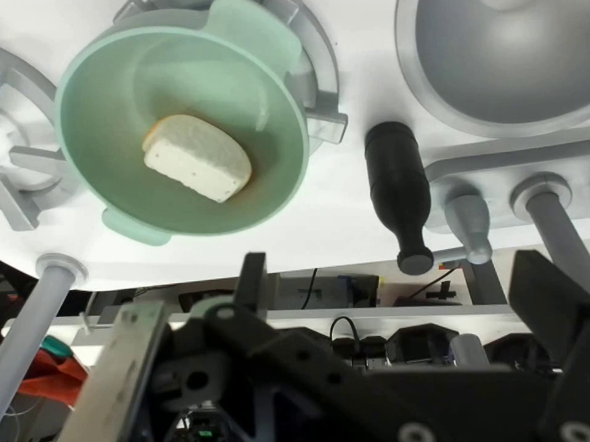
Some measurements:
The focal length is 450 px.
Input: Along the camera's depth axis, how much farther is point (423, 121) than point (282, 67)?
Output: About 92 mm
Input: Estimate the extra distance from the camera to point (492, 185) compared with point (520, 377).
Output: About 205 mm
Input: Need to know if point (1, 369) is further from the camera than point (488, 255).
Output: Yes
